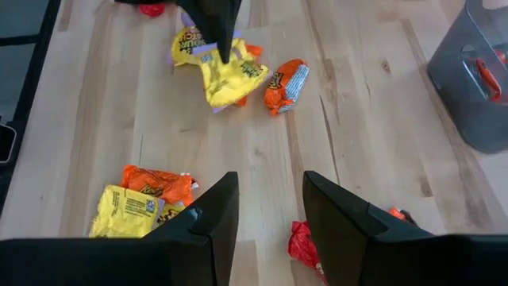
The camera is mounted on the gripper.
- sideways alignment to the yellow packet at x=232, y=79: 3.3 centimetres left
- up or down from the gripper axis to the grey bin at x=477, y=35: up
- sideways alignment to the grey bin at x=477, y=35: 18.0 centimetres right
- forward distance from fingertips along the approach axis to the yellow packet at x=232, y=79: 19.4 centimetres
